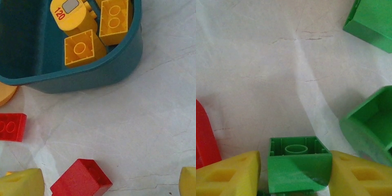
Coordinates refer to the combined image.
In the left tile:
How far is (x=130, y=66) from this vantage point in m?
0.195

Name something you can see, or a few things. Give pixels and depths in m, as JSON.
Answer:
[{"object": "red brick", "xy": [80, 187], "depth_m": 0.168}]

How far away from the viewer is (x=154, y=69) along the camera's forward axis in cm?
20.8

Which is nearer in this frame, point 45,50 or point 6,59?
point 6,59

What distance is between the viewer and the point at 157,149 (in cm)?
18.2

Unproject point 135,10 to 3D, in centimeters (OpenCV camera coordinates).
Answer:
(3.0, -6.9, 15.9)

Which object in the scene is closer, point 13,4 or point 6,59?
point 6,59

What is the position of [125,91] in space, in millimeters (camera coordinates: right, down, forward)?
(29, -6, 213)

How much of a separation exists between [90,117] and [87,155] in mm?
40

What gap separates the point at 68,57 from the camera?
20.2 cm

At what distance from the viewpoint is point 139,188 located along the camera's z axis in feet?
0.585

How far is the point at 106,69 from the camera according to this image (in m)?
0.171

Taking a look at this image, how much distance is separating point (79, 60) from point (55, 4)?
10.0 centimetres

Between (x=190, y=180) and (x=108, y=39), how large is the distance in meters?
0.172

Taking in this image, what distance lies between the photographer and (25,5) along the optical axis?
0.273 m

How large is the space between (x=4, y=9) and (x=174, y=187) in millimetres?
259

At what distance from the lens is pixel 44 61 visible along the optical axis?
0.267 meters

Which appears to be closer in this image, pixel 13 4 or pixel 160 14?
pixel 160 14
